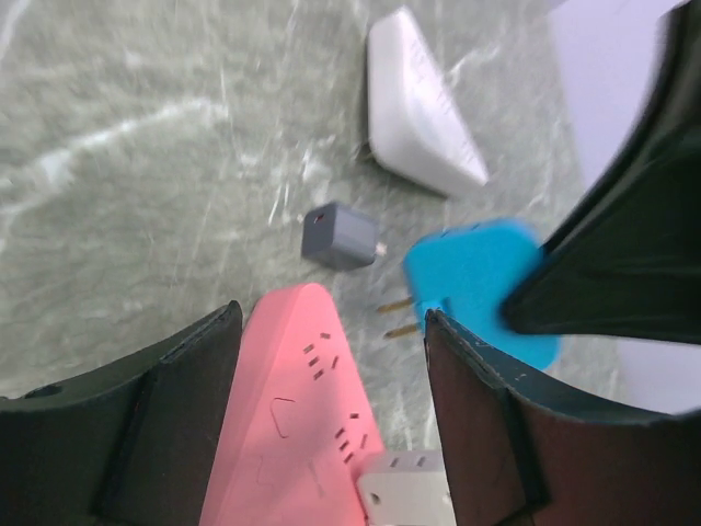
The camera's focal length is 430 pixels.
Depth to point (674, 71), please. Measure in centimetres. 12.8
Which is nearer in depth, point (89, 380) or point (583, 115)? point (89, 380)
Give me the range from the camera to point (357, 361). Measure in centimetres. 25.9
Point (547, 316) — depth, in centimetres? 15.8
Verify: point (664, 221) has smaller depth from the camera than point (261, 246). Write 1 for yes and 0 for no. 1
